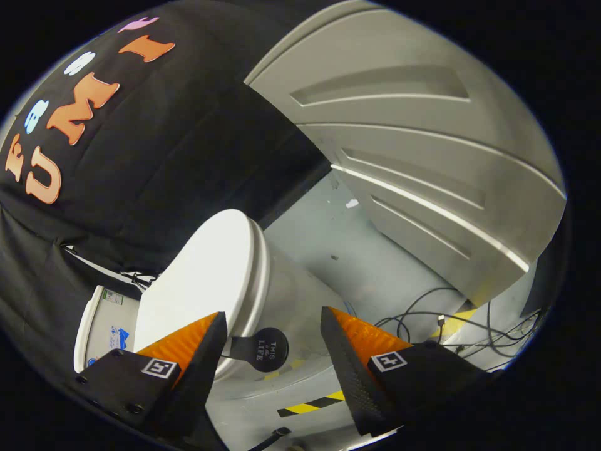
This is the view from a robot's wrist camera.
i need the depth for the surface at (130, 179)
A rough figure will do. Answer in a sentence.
It's roughly 78 cm from the lens.
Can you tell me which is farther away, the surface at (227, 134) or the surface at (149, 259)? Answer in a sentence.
The surface at (149, 259) is deeper.
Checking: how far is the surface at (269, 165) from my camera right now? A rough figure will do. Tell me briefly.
117 cm from the camera.
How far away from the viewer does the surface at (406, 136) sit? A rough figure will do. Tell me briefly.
Roughly 19 cm from the viewpoint.
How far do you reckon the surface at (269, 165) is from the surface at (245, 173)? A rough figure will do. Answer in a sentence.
They're about 16 cm apart.
